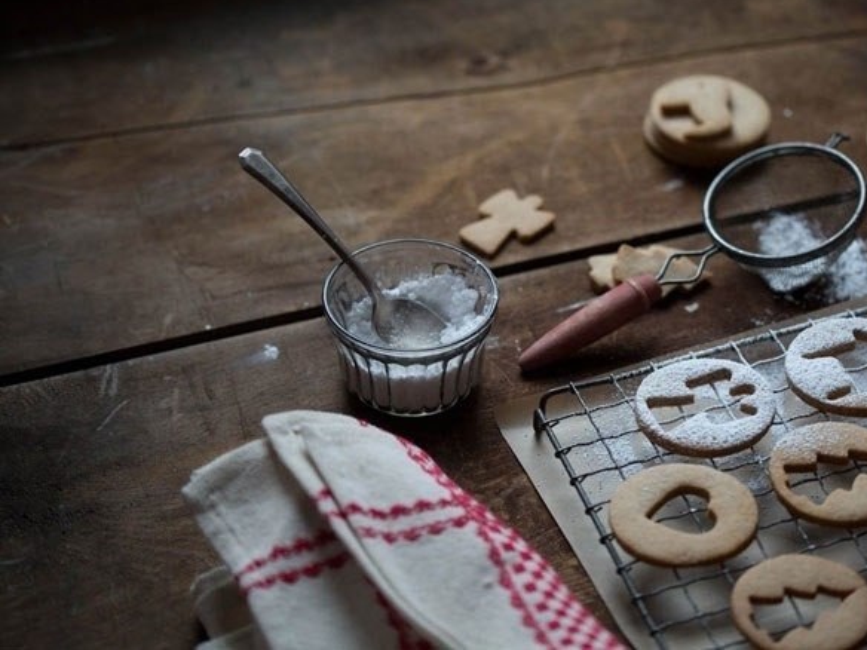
How far from the camera would you say the round cookie at x=677, y=540 is? Roughly 83.0 cm from the viewpoint.
How long is the round cookie at x=677, y=540 in actual size? close to 6.2 cm
How much distance separates the camera from the fine mesh sieve at x=746, y=229? Approximately 102.5 cm.
